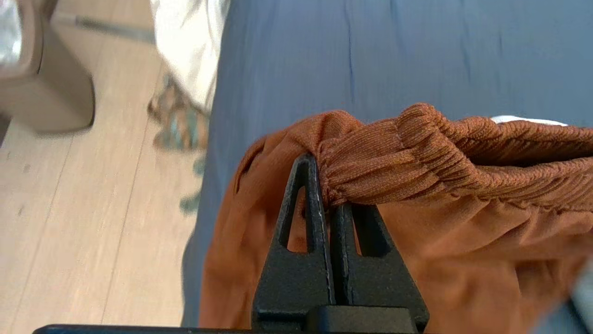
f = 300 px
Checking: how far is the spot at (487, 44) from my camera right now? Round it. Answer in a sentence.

The depth of the spot at (487, 44) is 52 centimetres.

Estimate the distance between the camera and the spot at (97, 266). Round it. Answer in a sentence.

The camera is separated from the spot at (97, 266) by 85 centimetres.

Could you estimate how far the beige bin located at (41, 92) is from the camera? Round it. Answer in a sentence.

The beige bin located at (41, 92) is at a depth of 76 centimetres.

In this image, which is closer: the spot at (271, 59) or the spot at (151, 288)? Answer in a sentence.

Comparing the spot at (271, 59) and the spot at (151, 288), the smaller distance from the camera belongs to the spot at (271, 59).

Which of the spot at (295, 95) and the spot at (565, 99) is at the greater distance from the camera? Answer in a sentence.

Looking at the spot at (295, 95) and the spot at (565, 99), the one further back is the spot at (565, 99).

